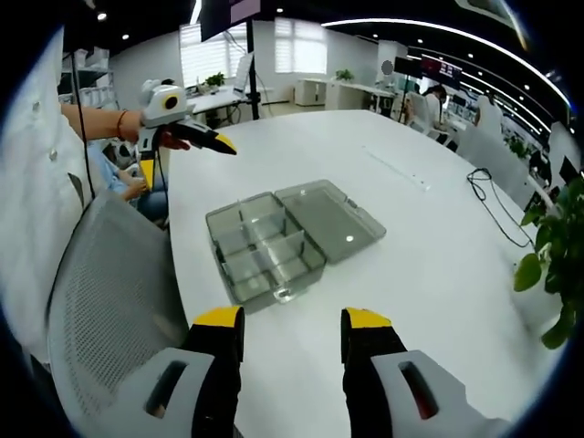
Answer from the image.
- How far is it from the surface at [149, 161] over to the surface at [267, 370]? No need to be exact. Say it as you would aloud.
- Thirty-one centimetres.
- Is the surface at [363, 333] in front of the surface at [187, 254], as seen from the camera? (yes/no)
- Yes.
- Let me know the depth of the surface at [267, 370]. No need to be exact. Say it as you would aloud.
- Seventeen centimetres.
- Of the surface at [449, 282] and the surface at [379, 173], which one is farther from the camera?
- The surface at [379, 173].
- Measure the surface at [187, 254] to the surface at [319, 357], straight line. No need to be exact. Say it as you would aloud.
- Twenty-five centimetres.
